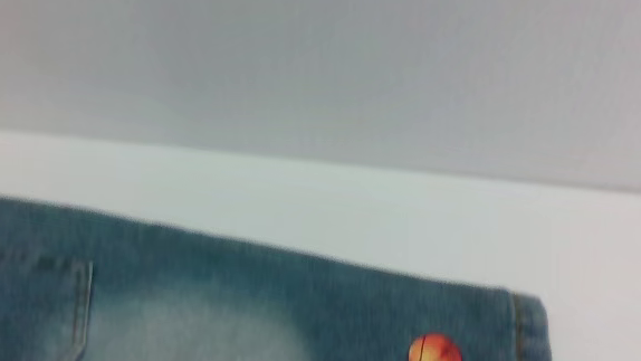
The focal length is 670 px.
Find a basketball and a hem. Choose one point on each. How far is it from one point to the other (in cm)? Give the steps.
Basketball: pixel (433, 357), depth ≈ 35.4 cm
Hem: pixel (525, 340), depth ≈ 36.1 cm
Difference in the image plane ≈ 5.0 cm
Depth difference = 36.1 − 35.4 = 0.7 cm
Distance = √(difference in the image plane² + depth difference²) = √(5.0² + 0.7²) = 5.0 cm
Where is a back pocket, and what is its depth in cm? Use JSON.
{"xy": [16, 306], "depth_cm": 39.7}
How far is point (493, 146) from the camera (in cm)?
44.8
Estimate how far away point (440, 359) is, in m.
0.352
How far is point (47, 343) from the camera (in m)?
0.379
